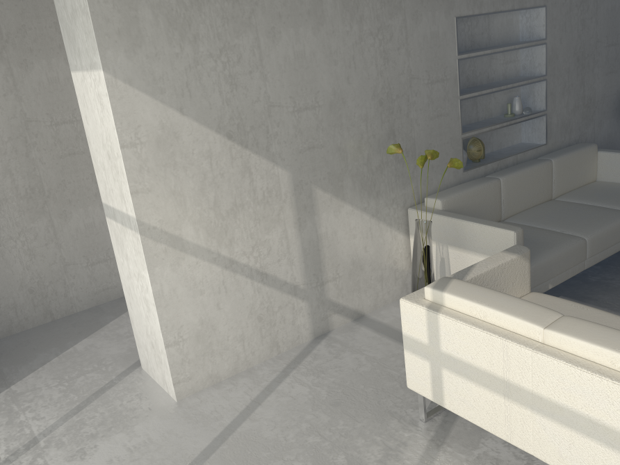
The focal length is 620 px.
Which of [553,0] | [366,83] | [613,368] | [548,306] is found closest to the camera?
[613,368]

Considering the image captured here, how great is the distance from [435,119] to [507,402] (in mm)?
2091

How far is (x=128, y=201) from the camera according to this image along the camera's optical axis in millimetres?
2861

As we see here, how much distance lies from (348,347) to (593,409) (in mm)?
1672

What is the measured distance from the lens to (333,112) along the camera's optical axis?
3.38m

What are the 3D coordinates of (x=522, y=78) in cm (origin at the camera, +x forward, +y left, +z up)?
(440, -153, 111)

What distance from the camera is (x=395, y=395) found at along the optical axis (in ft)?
9.68

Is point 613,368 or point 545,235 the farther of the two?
point 545,235

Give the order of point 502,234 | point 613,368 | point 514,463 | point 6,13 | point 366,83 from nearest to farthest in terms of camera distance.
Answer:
1. point 613,368
2. point 514,463
3. point 502,234
4. point 366,83
5. point 6,13

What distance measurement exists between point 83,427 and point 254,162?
155 cm

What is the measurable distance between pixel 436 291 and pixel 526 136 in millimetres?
2669

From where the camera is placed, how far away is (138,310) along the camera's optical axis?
3246 mm

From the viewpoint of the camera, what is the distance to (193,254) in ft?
10.0

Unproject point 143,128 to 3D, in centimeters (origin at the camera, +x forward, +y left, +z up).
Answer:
(279, 75, 47)

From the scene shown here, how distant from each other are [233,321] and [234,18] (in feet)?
4.99

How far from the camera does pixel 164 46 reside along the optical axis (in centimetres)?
277

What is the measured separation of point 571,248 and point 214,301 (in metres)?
2.03

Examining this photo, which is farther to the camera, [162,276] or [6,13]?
[6,13]

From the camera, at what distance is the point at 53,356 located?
12.5 ft

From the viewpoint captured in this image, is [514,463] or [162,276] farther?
[162,276]

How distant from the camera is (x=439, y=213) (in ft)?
11.9

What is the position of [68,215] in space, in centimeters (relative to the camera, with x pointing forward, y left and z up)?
(427, 165, 12)

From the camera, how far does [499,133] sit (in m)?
4.56
